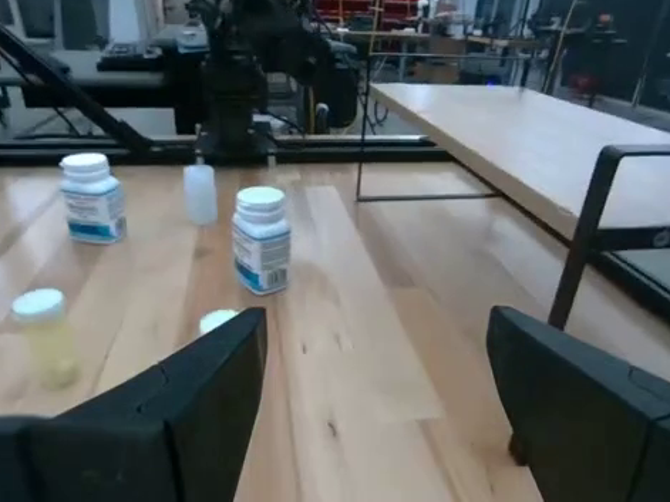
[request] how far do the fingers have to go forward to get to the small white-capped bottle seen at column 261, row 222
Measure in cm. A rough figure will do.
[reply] 27 centimeters
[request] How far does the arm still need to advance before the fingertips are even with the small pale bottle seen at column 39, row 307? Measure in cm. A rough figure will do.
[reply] 15 centimeters
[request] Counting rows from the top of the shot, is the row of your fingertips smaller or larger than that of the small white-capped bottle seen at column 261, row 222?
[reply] larger
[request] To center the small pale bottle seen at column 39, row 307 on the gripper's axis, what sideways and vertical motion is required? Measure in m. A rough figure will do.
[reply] 0.19 meters left / 0.07 meters down
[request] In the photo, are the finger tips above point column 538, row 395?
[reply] yes
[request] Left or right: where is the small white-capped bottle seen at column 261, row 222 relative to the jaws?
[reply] left
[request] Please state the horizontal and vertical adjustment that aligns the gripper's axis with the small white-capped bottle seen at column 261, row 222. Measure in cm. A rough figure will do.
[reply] 7 centimeters left / 6 centimeters down
